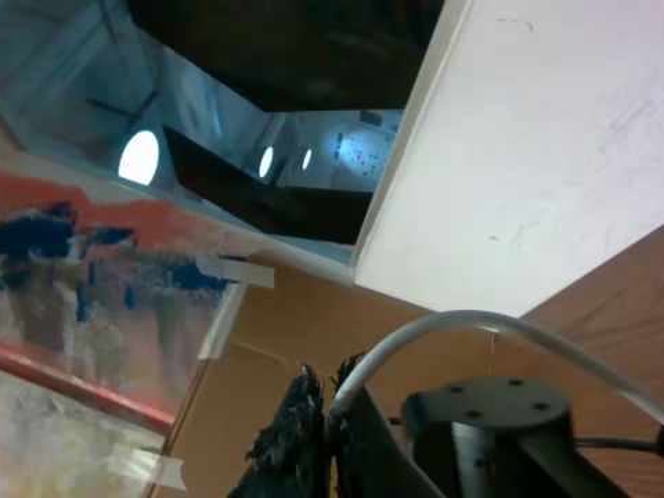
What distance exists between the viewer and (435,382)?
0.99 metres

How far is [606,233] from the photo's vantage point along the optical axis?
665 millimetres

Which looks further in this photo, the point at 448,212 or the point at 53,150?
the point at 53,150

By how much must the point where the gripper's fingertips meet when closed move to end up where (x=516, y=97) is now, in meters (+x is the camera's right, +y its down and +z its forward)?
(0.219, -0.211, 0.434)

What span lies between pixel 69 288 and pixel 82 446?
343 mm

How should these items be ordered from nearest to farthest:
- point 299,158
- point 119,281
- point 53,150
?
point 299,158
point 119,281
point 53,150

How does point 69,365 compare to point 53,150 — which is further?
point 53,150

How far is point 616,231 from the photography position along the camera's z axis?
0.66m

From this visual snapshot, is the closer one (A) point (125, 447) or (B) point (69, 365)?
(A) point (125, 447)

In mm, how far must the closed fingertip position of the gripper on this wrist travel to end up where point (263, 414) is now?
885

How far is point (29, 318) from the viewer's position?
0.95 meters

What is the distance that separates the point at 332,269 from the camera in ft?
3.53

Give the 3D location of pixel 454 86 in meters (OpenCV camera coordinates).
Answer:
(0.147, -0.195, 0.543)

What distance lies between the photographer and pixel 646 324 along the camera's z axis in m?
0.58

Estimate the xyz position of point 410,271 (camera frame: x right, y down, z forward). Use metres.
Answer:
(0.164, 0.048, 0.954)

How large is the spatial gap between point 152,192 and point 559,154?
938mm

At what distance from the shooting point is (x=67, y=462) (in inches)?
33.09

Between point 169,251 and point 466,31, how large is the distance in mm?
825

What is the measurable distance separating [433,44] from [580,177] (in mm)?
267

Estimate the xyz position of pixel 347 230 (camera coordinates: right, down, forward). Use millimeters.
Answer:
(34, -41, 992)

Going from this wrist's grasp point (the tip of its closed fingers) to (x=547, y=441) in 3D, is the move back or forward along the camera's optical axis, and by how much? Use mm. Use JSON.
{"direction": "forward", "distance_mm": 76}

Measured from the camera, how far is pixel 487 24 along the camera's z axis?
0.47m

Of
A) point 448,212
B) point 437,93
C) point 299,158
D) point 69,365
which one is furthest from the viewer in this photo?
point 69,365

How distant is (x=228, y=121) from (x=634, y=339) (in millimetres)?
732

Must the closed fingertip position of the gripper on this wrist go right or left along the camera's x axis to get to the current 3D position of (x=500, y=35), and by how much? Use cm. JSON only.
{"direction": "right", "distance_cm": 17.9}

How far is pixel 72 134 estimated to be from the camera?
41.98 inches

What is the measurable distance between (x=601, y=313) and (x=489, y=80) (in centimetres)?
39.6
